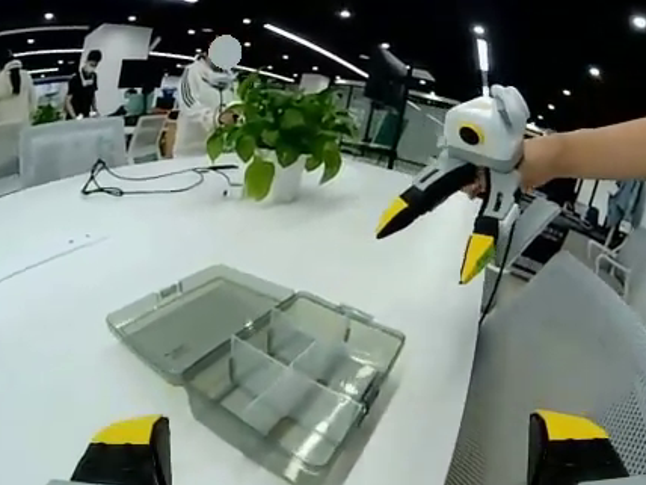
Which one's further back, the box @ [266, 373] or the surface at [264, 46]?
A. the box @ [266, 373]
B. the surface at [264, 46]
B
Compare the depth of the surface at [107, 77] and the surface at [569, 233]; which is closer to the camera?
A. the surface at [107, 77]
B. the surface at [569, 233]
B
How far does the camera sit from the surface at [227, 467]?
A. 29.8 centimeters
B. 16.7 centimeters
B
Which one's nearer, the surface at [190, 162] or the surface at [320, 463]?
A. the surface at [320, 463]
B. the surface at [190, 162]
A
What's the distance between the box @ [266, 373] and the surface at [190, 162]?
A. 498.8 centimeters
B. 234.8 centimeters
C. 110.6 centimeters
C
From this vantage point, how far off is the surface at [477, 384]?
A. 45.7 centimeters
B. 28.8 centimeters
C. 18.2 centimeters
B
